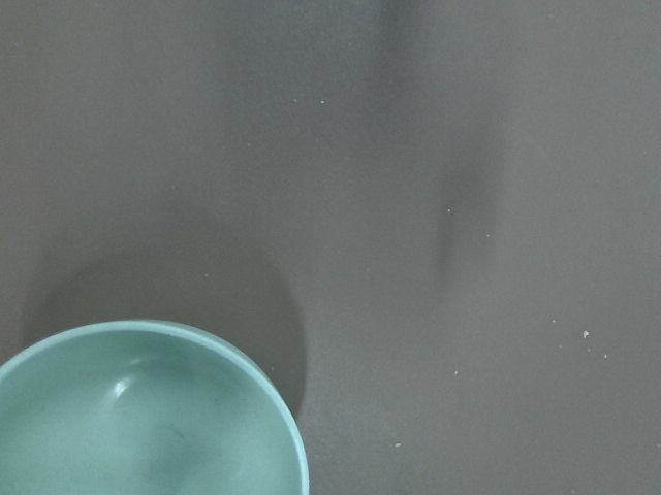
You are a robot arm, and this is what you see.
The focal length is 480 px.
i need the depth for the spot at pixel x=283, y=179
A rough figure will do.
23cm
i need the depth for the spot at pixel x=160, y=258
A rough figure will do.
23cm
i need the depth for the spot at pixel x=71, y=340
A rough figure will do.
18cm
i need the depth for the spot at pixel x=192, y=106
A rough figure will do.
22cm
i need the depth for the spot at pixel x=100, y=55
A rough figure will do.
22cm
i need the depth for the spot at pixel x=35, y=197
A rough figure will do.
22cm
